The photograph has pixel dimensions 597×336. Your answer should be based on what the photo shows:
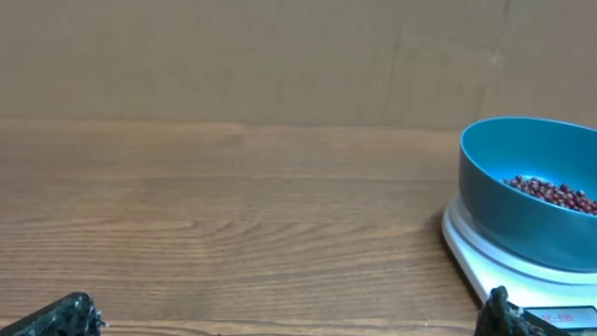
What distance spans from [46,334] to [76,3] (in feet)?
1.881

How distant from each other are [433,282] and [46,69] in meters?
0.581

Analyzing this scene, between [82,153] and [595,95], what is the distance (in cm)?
75.3

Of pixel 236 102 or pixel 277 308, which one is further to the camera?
pixel 236 102

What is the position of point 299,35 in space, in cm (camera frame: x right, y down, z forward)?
(0.1, -18.5, 56.1)

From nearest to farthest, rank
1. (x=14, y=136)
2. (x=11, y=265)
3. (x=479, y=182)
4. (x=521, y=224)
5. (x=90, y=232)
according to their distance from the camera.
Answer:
(x=521, y=224) → (x=479, y=182) → (x=11, y=265) → (x=90, y=232) → (x=14, y=136)

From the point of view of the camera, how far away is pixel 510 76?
60.2 cm

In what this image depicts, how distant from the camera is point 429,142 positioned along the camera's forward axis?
0.581 meters

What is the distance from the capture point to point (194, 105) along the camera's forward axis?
1.979ft

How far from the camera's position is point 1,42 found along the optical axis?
1.795ft

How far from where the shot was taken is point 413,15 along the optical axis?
21.82 inches

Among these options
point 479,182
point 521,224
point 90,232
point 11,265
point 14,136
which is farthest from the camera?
point 14,136

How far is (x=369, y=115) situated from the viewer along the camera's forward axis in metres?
0.622

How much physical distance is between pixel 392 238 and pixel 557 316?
0.475ft

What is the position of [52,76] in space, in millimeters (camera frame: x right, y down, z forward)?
(-358, -132, 573)

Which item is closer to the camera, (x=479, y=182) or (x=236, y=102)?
(x=479, y=182)

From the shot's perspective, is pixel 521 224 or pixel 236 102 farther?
pixel 236 102

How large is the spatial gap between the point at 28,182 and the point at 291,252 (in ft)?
1.037

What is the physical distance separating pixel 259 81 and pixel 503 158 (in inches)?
13.54

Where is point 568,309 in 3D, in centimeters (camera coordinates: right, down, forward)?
(19.7, 10.3, 29.0)

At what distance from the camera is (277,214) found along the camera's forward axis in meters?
0.411

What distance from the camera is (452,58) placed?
0.585 metres

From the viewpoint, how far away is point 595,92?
0.620 metres
